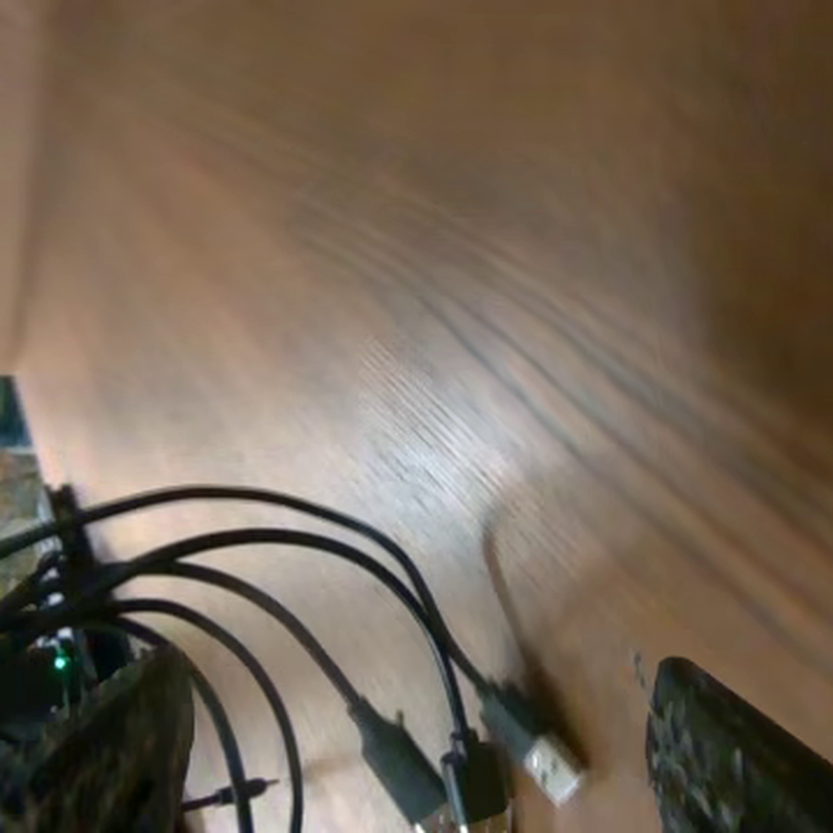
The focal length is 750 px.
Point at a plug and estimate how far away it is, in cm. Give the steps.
Position in the image: (521, 732)
Endpoints: (484, 688), (574, 790)
Size in pixels = √((574 - 484)² + (790 - 688)²) = 136 px
Physical size ≈ 3.4 cm
Depth = focal length × physical size / size in pixels = 750 × 3.4 / 136 = 18.8 cm
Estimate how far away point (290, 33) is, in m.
0.321
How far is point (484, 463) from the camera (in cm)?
21.2
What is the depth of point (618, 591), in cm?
17.3
